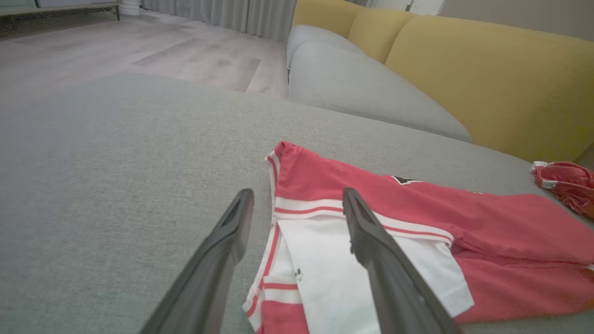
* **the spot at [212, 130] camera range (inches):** 11.2
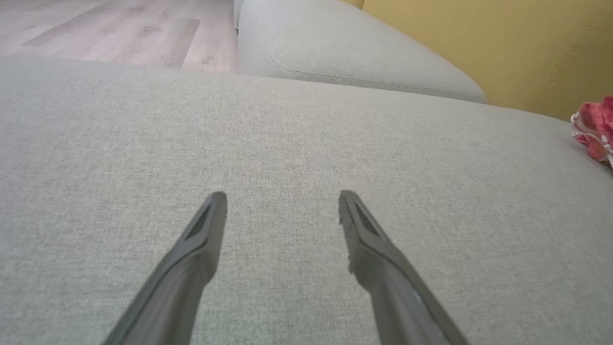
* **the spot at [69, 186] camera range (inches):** 6.3
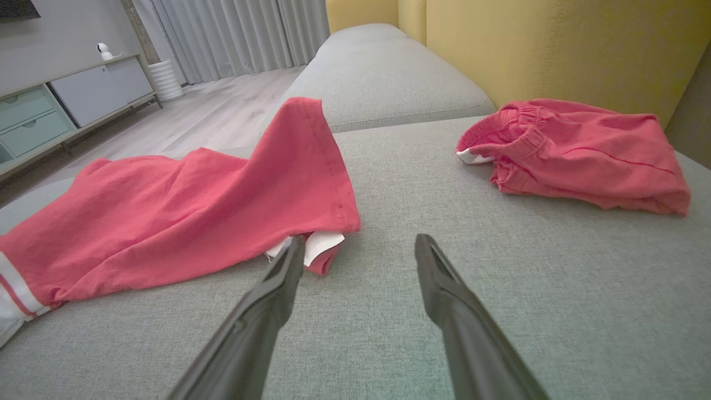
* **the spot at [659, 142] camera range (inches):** 8.2
